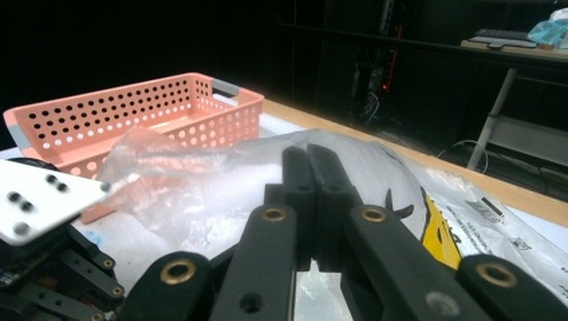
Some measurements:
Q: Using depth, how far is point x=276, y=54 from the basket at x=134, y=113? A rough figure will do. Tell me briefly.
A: About 110 cm, straight-line.
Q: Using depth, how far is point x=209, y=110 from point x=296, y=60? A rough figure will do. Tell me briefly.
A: About 106 cm, straight-line.
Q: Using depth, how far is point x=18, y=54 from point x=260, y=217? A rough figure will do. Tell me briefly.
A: About 118 cm, straight-line.
